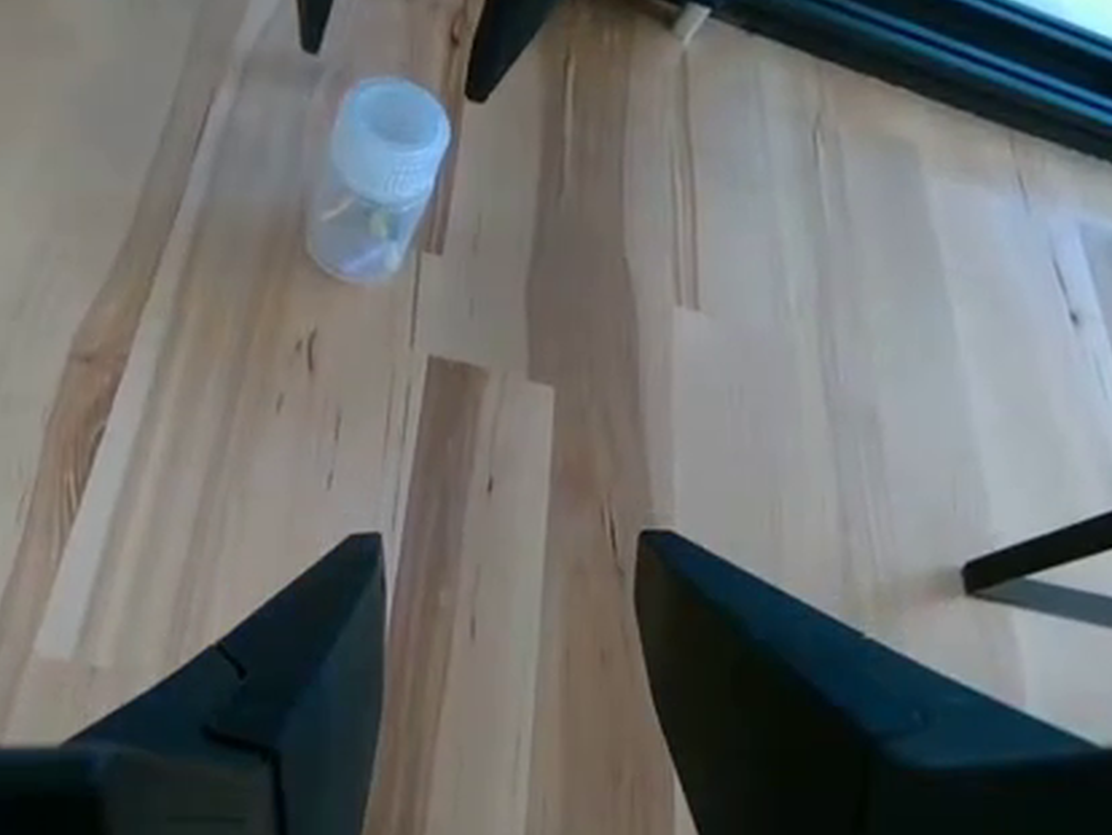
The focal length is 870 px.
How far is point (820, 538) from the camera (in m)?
0.299
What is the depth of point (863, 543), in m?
0.304
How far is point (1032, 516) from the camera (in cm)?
33.3
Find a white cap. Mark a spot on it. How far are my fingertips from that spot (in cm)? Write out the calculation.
Where the fingertips would meet: at (527, 568), depth ~ 10.9 cm
White cap: at (390, 122), depth ~ 24.4 cm
Ahead = object depth - fingertip depth = 24.4 - 10.9 = 13.5 cm
Right of the fingertips ~ -2.5 cm
Down from the fingertips ~ -10.2 cm
Straight-line distance = sqrt(ahead**2 + right**2 + down**2) = sqrt(13.5**2 + (-2.5)**2 + (-10.2)**2) = 17.1 cm
